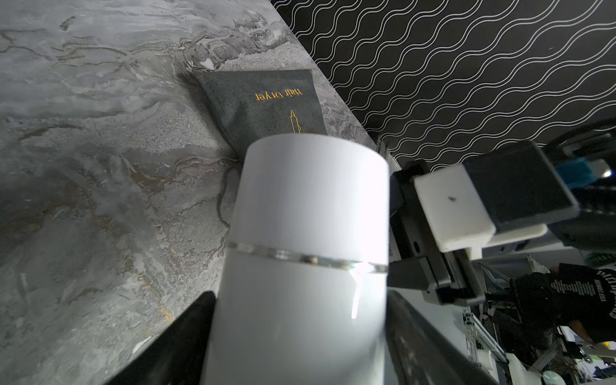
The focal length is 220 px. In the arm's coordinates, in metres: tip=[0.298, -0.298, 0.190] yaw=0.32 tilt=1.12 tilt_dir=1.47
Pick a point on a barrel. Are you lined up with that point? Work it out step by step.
Barrel: at (310, 233)
Spot straight below the gripper: (303, 303)
Offset right in the picture ≈ -0.026 m (as if seen from straight overhead; perspective puts the point's pixel right of the landing spot)
Offset up in the picture ≈ 0.017 m
Picture right, in the arm's axes = (cos(yaw), sin(yaw)) = (cos(0.32), sin(0.32)) = (0.949, 0.315)
Picture up, in the arm's axes = (-sin(yaw), cos(yaw)) = (-0.315, 0.949)
Move = offset right · picture right + offset up · picture up = -0.026 · (0.949, 0.315) + 0.017 · (-0.315, 0.949) = (-0.030, 0.008) m
New position = tip + move = (0.298, -0.298) + (-0.030, 0.008) = (0.268, -0.290) m
Distance to move = √((-0.030)² + 0.008²) = 0.031 m
Lined up (within 0.02 m)? 0.031 ≥ 0.02, so no
